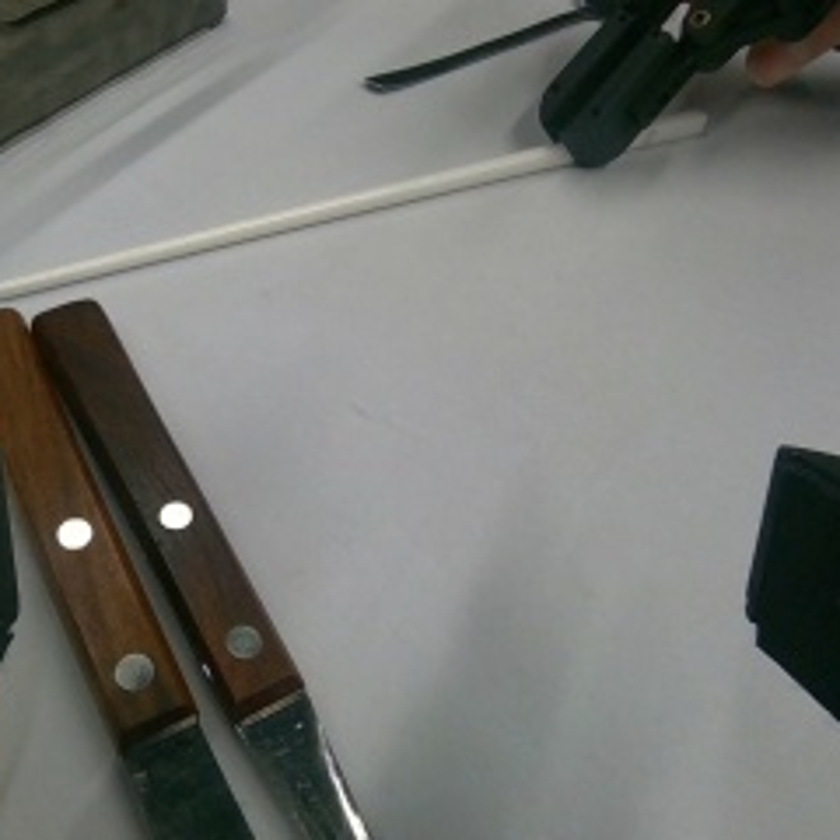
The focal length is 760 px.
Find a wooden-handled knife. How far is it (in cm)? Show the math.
Location: (138, 687)
Opposite edges: (54, 598), (132, 565)
Apparent size = sqrt((132 - 54)^2 + (598 - 565)^2) = 85 px
Physical size: about 1.4 cm
Depth = focal length * physical size / apparent size = 760 * 1.4 / 85 = 12.5 cm
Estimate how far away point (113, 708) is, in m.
0.12
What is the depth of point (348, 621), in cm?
14.0
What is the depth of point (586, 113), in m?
0.24
